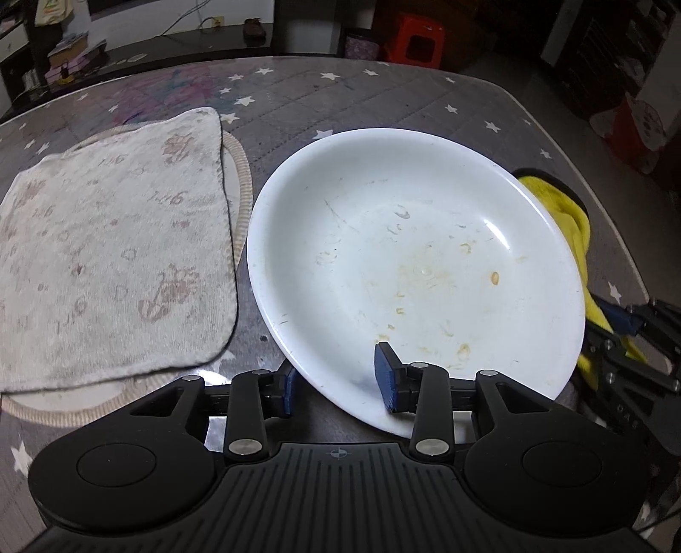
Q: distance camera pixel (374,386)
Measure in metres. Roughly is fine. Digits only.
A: 0.14
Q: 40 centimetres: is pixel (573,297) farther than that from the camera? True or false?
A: False.
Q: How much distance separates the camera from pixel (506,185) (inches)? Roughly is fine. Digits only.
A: 8
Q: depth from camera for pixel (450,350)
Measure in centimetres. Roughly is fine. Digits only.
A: 17
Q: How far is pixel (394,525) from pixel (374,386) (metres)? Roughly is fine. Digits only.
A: 0.10
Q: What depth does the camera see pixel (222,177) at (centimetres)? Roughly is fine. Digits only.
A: 24
